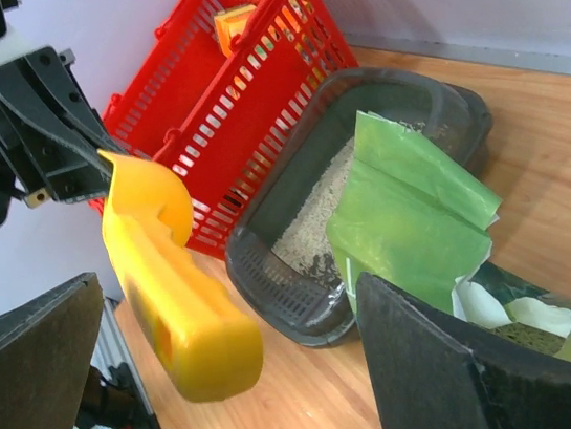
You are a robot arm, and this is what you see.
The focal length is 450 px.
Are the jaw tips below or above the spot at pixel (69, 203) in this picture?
Below.
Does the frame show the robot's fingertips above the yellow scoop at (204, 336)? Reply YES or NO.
YES.
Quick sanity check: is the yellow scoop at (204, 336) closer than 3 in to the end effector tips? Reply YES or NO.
YES.
